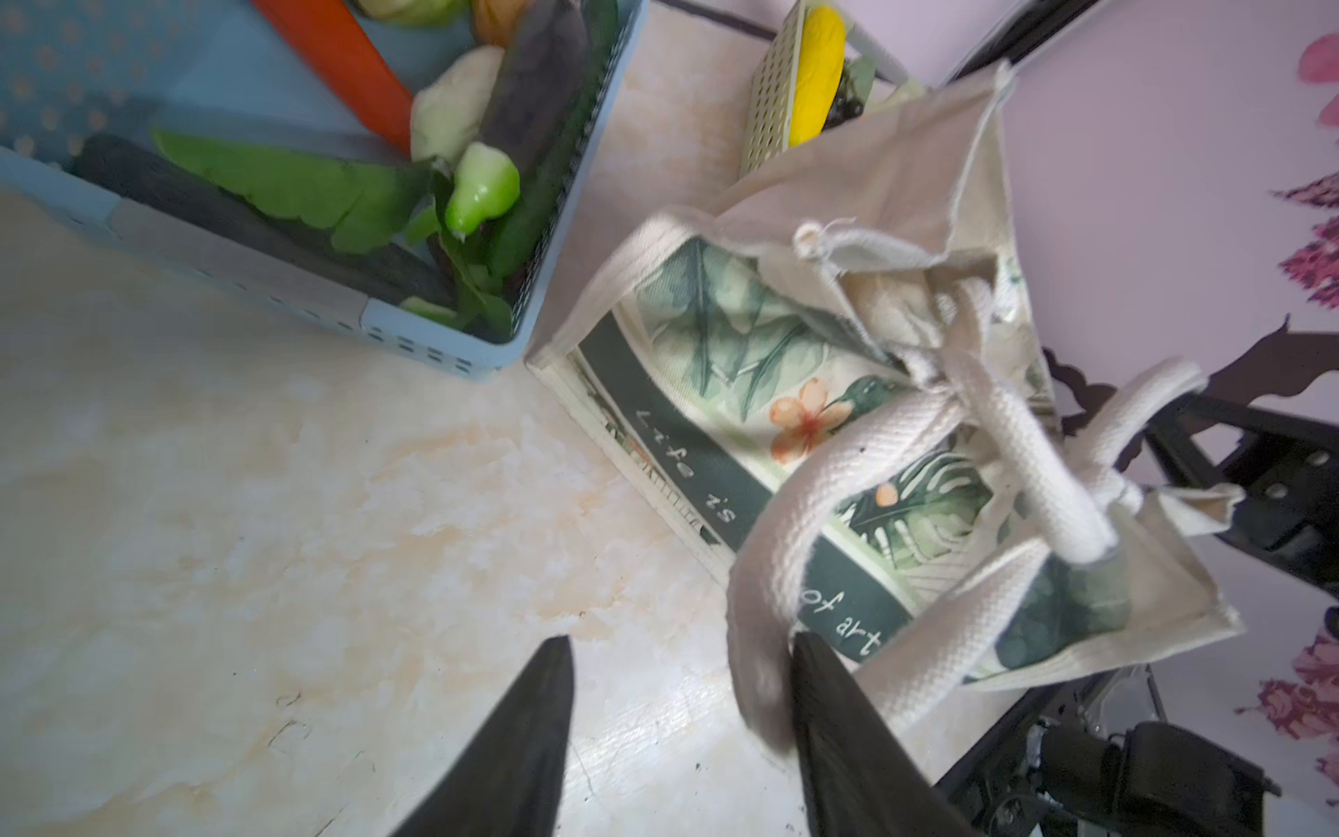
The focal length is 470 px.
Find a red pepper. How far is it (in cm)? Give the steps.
Position in the image: (318, 27)
Endpoints: (325, 82), (370, 42)
Size in pixels = sqrt((370 - 325)**2 + (82 - 42)**2) = 60 px
Actual size ~ 3.3 cm
Depth = focal length * actual size / size in pixels = 470 * 3.3 / 60 = 25.9 cm
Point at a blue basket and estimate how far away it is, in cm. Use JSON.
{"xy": [211, 82], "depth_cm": 24.2}
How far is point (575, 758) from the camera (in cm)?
27.2
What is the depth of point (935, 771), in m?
0.41
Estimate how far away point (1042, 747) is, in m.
0.46
